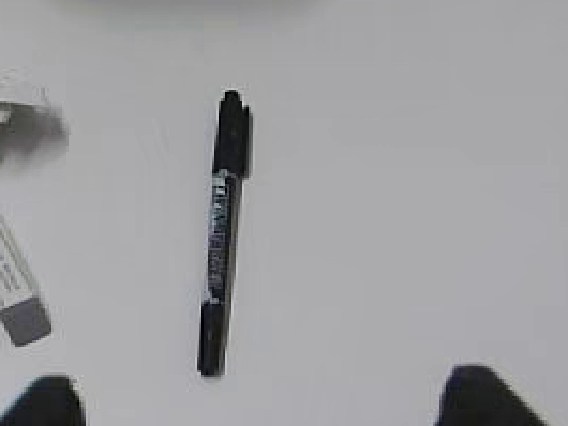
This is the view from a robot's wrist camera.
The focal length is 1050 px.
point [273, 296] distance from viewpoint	40 centimetres
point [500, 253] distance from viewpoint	41 centimetres
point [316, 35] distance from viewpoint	49 centimetres
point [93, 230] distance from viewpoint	42 centimetres
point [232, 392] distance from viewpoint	37 centimetres
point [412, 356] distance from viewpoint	38 centimetres
